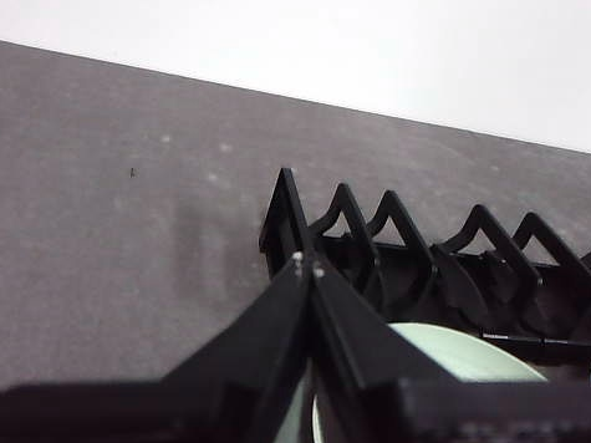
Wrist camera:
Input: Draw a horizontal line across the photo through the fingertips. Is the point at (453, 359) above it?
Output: no
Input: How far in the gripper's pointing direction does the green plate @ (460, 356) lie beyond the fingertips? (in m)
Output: 0.217 m
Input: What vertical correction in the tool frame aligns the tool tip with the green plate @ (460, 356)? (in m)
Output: down: 0.204 m
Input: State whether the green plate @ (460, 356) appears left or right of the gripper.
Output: right
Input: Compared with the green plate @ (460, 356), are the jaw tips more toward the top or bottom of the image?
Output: top
